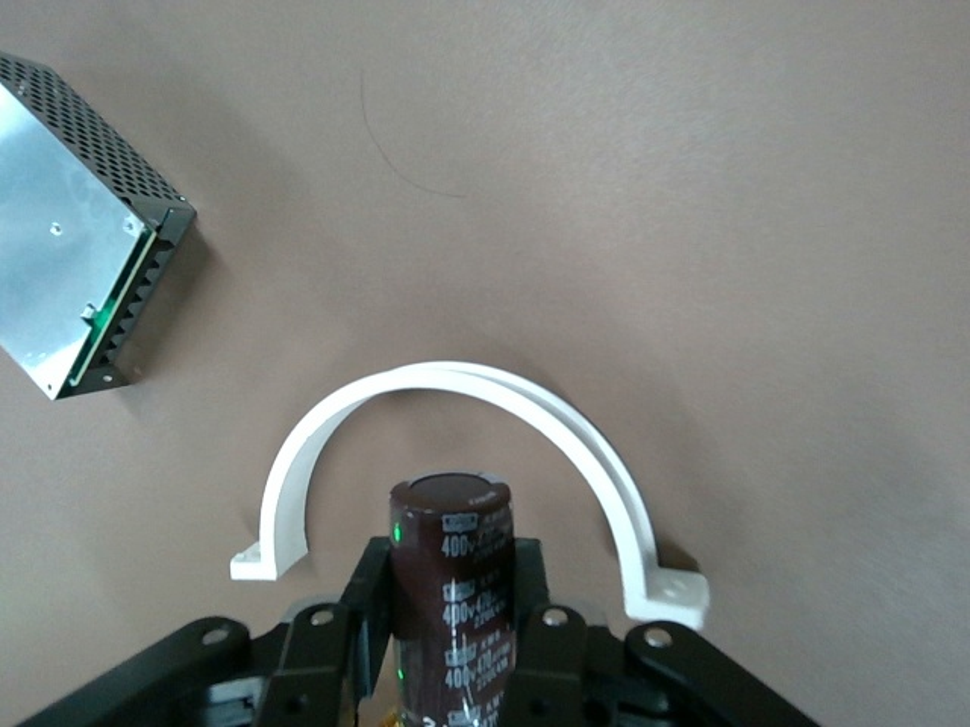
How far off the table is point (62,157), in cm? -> ~3.9 centimeters.
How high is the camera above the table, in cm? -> ~21.7 centimeters.
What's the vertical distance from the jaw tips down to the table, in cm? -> ~7.5 centimeters.
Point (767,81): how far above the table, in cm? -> ~0.0 centimeters.
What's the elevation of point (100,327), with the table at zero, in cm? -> ~3.4 centimeters.
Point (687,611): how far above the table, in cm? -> ~2.4 centimeters.
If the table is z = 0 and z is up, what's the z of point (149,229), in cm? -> ~3.3 centimeters.
